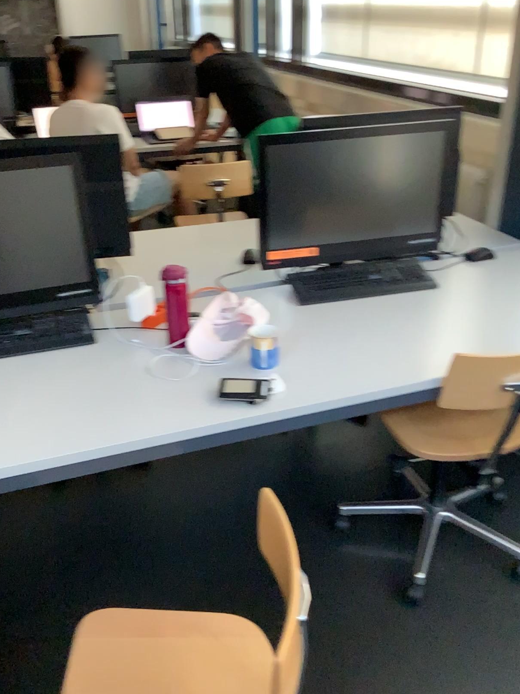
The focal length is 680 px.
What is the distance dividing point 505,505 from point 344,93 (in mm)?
2808

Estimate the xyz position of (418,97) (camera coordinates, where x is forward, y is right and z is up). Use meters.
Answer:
(3.57, 0.83, 1.31)

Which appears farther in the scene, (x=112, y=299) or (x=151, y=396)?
(x=112, y=299)

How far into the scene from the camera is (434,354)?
1746 millimetres

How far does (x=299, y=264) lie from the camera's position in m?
2.13

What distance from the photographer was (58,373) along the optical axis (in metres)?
1.67

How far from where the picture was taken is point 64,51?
3.57m

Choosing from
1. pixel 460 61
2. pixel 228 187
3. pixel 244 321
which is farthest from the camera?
pixel 460 61

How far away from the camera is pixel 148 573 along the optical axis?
2.04 metres

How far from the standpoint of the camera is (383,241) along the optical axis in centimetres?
221

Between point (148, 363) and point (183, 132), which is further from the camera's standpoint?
point (183, 132)

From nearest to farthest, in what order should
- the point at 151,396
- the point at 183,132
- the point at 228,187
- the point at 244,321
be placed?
the point at 151,396 < the point at 244,321 < the point at 228,187 < the point at 183,132

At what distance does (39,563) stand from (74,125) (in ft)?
7.65

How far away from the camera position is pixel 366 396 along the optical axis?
5.25 ft

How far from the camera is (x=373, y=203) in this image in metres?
2.05

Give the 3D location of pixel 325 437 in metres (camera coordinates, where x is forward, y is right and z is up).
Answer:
(2.63, 0.25, -0.35)

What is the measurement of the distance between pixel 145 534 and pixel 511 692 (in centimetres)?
114

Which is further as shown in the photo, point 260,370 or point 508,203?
point 508,203

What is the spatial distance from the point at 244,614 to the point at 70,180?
1258mm

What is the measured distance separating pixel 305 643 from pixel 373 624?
0.20 meters

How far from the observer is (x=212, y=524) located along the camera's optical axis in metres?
2.25

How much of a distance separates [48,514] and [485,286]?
160 cm

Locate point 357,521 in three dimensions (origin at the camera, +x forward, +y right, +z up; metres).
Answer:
(2.27, 0.32, -0.58)
